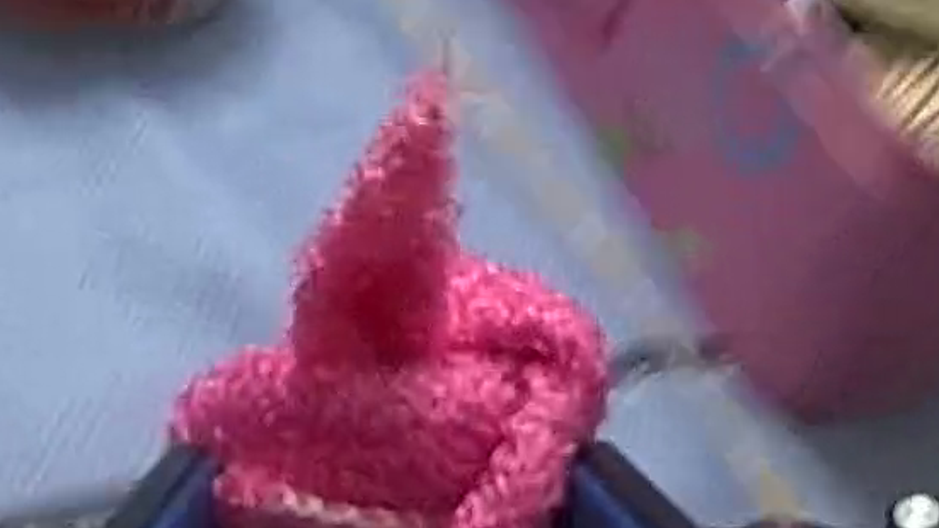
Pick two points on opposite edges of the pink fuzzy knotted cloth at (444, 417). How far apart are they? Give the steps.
Physical span ≈ 5.0 cm
Endpoints: (171, 423), (605, 414)
Span in the image = √((605 - 171)² + (423 - 414)²) = 434 px
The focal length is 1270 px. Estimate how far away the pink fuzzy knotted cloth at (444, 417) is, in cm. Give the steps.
Distance from the camera = focal length · physical span / span in the image = 1270 · 5.0 / 434 = 14.6 cm
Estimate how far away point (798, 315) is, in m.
0.235
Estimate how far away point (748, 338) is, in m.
0.247
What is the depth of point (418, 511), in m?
0.137
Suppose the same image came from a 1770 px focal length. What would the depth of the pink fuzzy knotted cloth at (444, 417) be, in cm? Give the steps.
Distance from the camera = focal length · physical span / span in the image = 1770 · 5.0 / 434 = 20.4 cm
